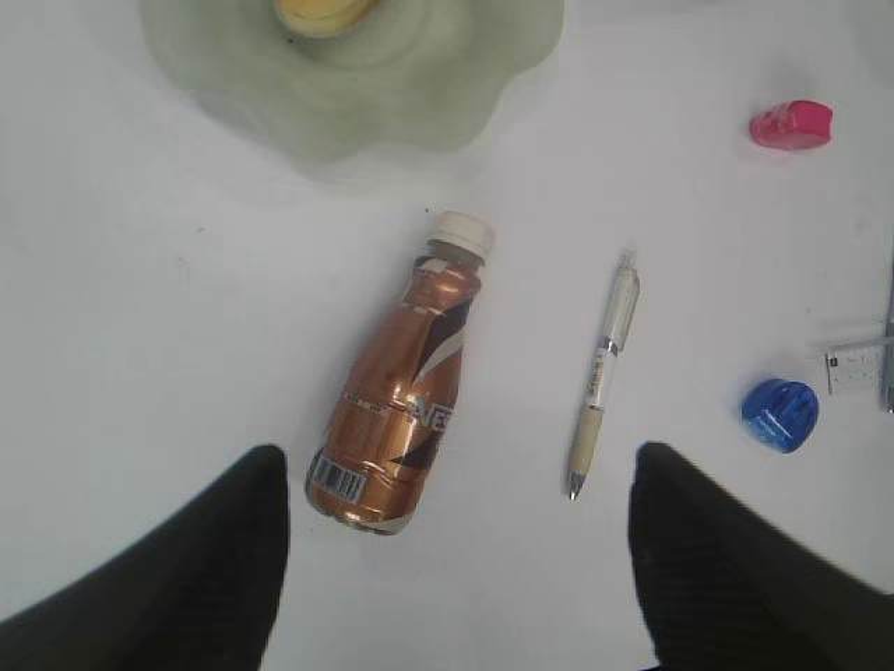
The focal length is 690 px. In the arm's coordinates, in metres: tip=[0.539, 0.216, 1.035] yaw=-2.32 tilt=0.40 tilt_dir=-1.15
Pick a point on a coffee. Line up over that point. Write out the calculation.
Coffee: pixel (402, 406)
Spot straight below the gripper: (381, 378)
Error right in the image ≈ 0.011 m
Error up in the image ≈ -0.013 m
Image right, in the arm's axes = (cos(yaw), sin(yaw)) = (cos(-2.32), sin(-2.32)) = (-0.681, -0.732)
Image up, in the arm's axes = (-sin(yaw), cos(yaw)) = (0.732, -0.681)
Move = error right × image right + error up × image up = 0.011 × (-0.681, -0.732) + (-0.013) × (0.732, -0.681) = (-0.017, 0.001) m
Goal = tip + move = (0.539, 0.216) + (-0.017, 0.001) = (0.522, 0.217) m
Length of the move = √((-0.017)² + 0.001²) = 0.017 m
Already lined up (within 0.02 m)? 0.017 < 0.02, so yes
